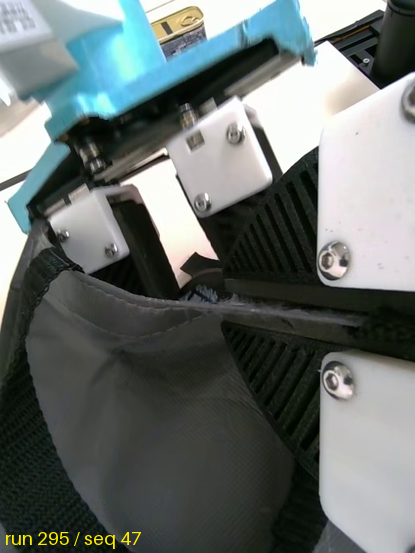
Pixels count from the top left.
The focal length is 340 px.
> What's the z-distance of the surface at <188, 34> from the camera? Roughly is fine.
51 cm.
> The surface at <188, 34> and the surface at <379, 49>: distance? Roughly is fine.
27 cm.
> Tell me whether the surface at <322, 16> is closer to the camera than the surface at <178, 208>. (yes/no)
No.
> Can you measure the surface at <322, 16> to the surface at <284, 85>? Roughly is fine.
17 cm.
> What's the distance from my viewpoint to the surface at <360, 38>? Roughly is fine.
48 cm.
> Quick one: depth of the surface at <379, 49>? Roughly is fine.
41 cm.
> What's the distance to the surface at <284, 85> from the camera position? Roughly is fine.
46 cm.
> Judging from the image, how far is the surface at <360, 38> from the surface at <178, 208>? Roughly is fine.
37 cm.
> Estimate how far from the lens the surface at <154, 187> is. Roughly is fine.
43 cm.
